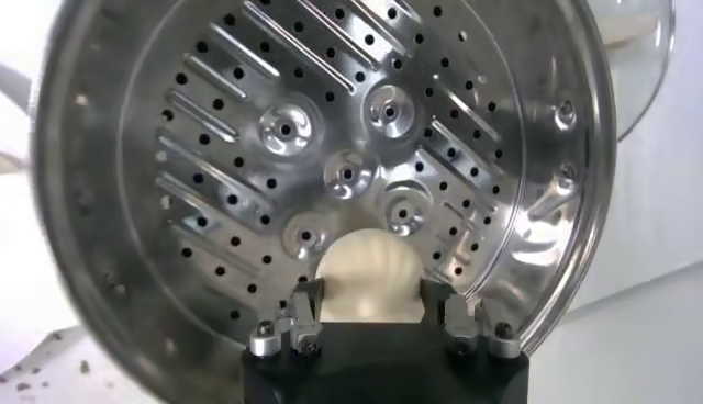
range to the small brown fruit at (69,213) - Not in frame
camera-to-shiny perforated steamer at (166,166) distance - 8.5 inches
